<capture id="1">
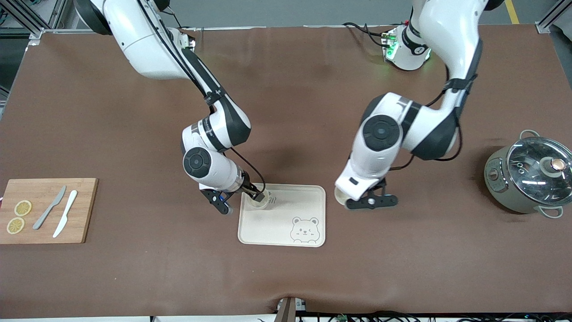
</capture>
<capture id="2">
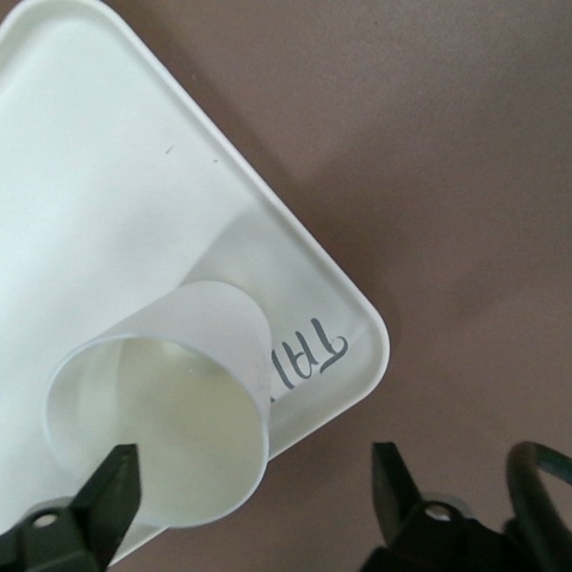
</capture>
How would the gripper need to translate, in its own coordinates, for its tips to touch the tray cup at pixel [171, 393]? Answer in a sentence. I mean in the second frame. For the tool tip to get to the tray cup at pixel [171, 393], move it 1.6 inches left, 0.2 inches up and 2.0 inches forward.
